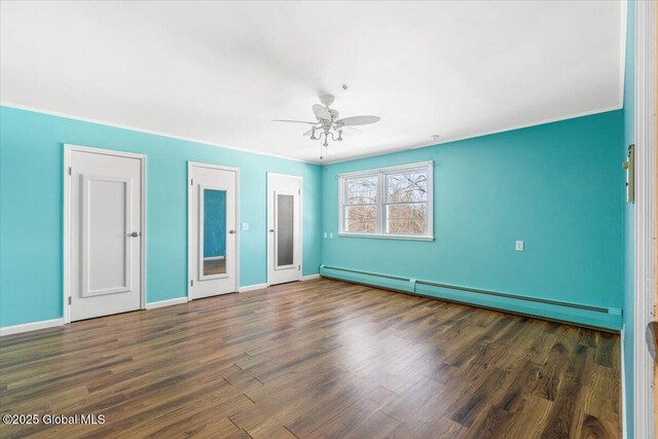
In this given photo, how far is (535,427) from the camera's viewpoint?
186 centimetres

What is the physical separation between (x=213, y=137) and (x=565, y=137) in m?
4.80

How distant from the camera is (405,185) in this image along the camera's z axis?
5441 mm

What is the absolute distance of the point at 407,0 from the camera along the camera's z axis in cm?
179

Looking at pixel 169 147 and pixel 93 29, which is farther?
pixel 169 147

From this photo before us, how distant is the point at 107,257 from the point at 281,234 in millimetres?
2829

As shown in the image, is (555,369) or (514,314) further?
(514,314)

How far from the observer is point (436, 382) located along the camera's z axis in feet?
7.71

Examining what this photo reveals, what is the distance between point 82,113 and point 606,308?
21.4 feet

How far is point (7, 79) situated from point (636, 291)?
4616mm

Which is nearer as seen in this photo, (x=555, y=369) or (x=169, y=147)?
(x=555, y=369)

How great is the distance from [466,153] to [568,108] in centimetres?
135

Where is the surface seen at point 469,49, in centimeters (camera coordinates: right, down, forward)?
(105, -127, 227)

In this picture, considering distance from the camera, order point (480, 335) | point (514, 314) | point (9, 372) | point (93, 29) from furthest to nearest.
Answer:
1. point (514, 314)
2. point (480, 335)
3. point (9, 372)
4. point (93, 29)

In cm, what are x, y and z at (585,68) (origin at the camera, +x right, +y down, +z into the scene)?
(216, -127, 255)

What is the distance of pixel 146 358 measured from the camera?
2775 mm

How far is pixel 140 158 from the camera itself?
425 cm

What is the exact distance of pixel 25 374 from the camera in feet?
8.14

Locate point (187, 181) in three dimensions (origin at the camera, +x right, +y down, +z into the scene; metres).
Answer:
(-2.19, -0.59, 4.69)

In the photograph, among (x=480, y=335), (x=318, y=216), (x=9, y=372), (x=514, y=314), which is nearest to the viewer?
(x=9, y=372)

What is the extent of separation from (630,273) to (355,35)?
217 centimetres

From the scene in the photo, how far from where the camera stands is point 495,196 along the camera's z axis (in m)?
4.30

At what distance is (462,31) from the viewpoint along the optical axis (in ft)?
6.73
